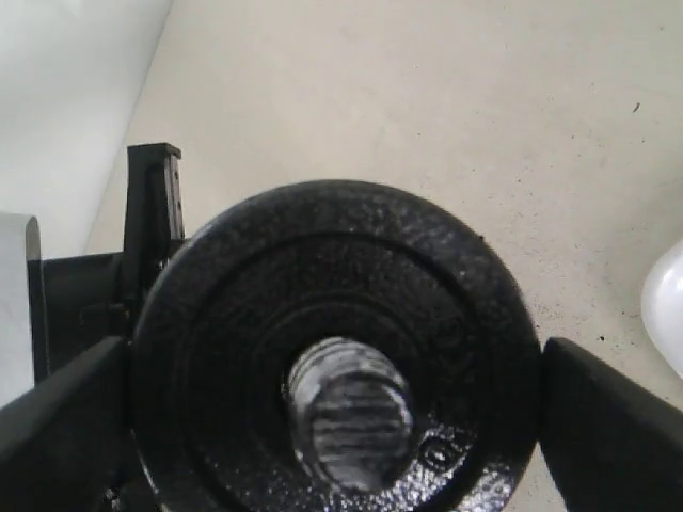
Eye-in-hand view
**Which of the two, the surface at [197, 21] or the surface at [669, 353], is further from the camera?**
surface at [197, 21]

**When you look at this picture and think about how far things are from the camera, which would you say is nearer, the surface at [110, 365] or the surface at [487, 86]?**
surface at [110, 365]

**How far into the scene is the surface at [275, 271], counting from the camera, in centimetres?**
9.6

